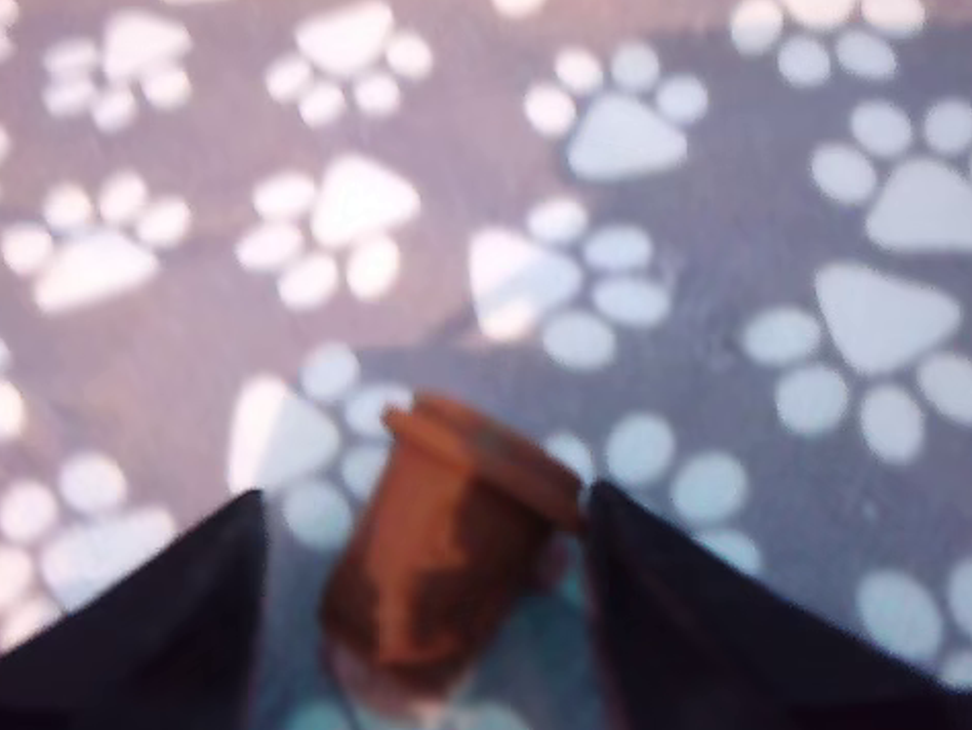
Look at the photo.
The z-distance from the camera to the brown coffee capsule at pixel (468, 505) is 12 centimetres.
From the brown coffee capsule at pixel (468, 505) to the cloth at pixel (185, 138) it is 10 centimetres.
